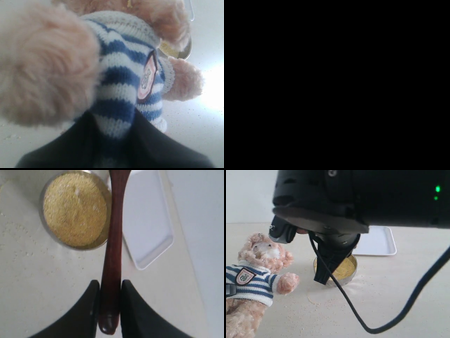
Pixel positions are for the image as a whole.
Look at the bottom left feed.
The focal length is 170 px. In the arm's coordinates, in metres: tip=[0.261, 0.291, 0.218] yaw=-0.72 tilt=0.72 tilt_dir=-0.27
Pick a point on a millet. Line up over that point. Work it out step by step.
Millet: pixel (75, 208)
Spot straight below the gripper: (26, 257)
Gap right in the image: about 0.070 m
Gap up in the image: about 0.085 m
Image right, in the arm's axes = (cos(yaw), sin(yaw)) = (cos(-0.72), sin(-0.72)) = (0.752, -0.659)
Image up, in the arm's axes = (-sin(yaw), cos(yaw)) = (0.659, 0.752)
Move = gap right * image right + gap up * image up = 0.070 * (0.752, -0.659) + 0.085 * (0.659, 0.752) = (0.109, 0.018) m
Goal = tip + move = (0.261, 0.291) + (0.109, 0.018) = (0.370, 0.309) m
Length of the move = sqrt(0.109^2 + 0.018^2) = 0.110 m
Lined up already (within 0.02 m)? 0.110 >= 0.02, so no
